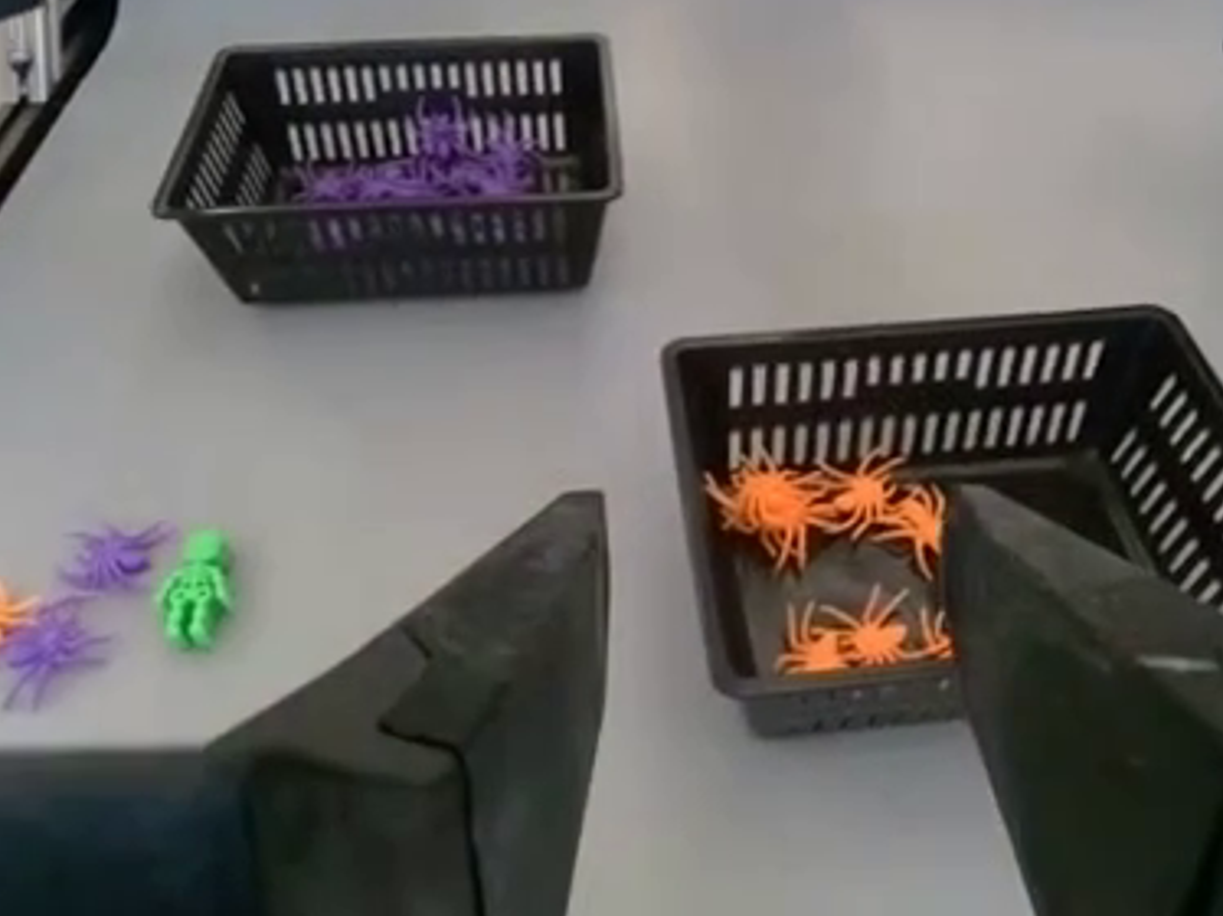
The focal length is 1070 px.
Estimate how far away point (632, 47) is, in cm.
50.7
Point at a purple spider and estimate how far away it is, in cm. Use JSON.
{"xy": [53, 646], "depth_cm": 28.8}
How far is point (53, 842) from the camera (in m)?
0.03
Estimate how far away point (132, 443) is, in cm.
33.9
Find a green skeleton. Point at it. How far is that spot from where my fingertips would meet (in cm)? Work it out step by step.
Where the fingertips would meet: pixel (776, 551), depth ≈ 10.9 cm
Green skeleton: pixel (197, 587), depth ≈ 29.3 cm
Ahead = object depth - fingertip depth = 29.3 - 10.9 = 18.4 cm
Right of the fingertips ≈ -14.2 cm
Down from the fingertips ≈ 4.1 cm
Straight-line distance = √(ahead² + right² + down²) = √(18.4² + (-14.2)² + 4.1²) = 23.6 cm
